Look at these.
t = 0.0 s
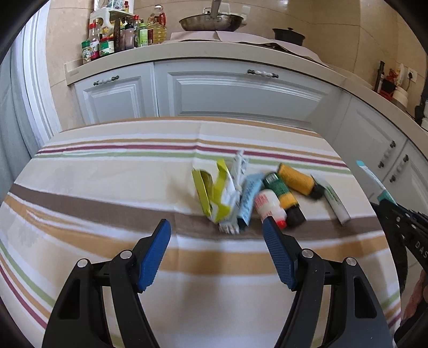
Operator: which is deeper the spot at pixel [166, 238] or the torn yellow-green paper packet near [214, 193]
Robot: the torn yellow-green paper packet near [214, 193]
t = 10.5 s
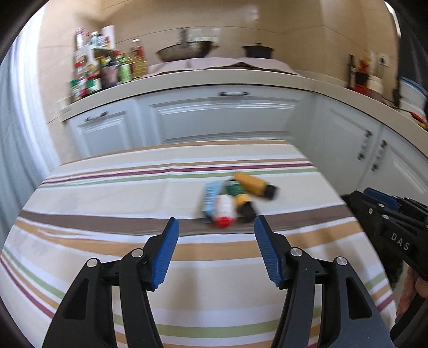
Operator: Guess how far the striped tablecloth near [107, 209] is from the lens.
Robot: I'd estimate 22.6 cm.
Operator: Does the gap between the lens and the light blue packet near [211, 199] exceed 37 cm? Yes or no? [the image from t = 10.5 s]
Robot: No
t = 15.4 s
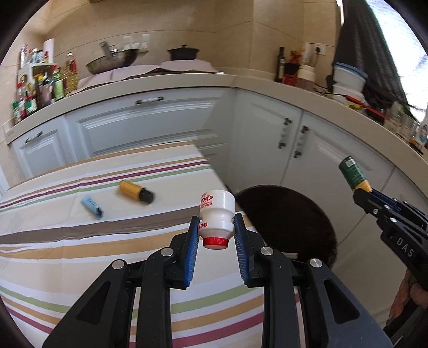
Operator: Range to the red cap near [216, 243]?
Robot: Depth: 9.9 cm.
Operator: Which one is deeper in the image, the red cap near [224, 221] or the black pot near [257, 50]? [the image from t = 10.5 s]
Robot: The black pot.
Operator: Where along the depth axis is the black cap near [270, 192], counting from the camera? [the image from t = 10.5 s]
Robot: Roughly 22.9 cm.
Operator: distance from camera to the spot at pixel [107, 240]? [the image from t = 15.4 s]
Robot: The spot at pixel [107, 240] sits about 18.5 cm away.
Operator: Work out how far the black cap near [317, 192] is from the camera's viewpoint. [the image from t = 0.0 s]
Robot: Estimated at 17.9 cm.
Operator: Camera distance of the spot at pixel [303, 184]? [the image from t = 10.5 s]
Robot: Approximately 25.9 cm.
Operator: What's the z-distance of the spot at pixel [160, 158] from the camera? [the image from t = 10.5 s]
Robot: Roughly 34.6 cm from the viewpoint.
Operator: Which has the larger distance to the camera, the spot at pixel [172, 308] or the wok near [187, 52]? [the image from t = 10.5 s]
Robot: Probably the wok near [187, 52].
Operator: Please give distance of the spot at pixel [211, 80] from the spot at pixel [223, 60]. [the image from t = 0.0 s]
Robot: It's about 8.7 cm.
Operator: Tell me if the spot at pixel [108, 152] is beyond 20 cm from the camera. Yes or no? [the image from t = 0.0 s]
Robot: Yes
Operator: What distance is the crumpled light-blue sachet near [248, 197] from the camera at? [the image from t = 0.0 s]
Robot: Depth: 16.4 cm.
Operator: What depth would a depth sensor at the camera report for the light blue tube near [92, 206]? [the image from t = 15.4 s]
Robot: I'd estimate 20.8 cm.
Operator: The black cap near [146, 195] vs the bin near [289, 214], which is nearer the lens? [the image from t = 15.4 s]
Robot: The black cap is closest.
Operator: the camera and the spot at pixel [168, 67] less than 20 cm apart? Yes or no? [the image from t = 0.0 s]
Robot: No
